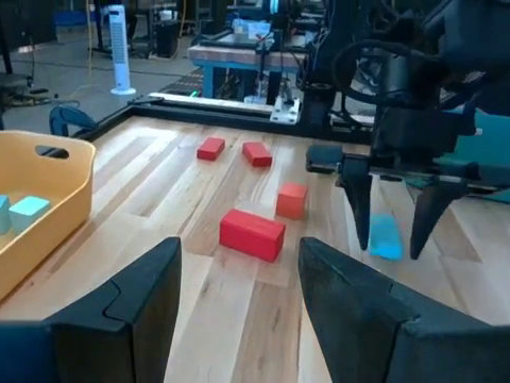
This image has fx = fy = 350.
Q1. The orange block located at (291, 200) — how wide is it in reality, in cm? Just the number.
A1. 3.2

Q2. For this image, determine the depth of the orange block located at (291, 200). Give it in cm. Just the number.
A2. 39.6

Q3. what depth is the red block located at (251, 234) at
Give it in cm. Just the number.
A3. 33.4

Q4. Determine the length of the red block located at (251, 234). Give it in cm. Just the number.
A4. 6.2

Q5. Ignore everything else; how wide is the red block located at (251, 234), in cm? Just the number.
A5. 3.7

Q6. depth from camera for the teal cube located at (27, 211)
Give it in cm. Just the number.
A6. 34.1

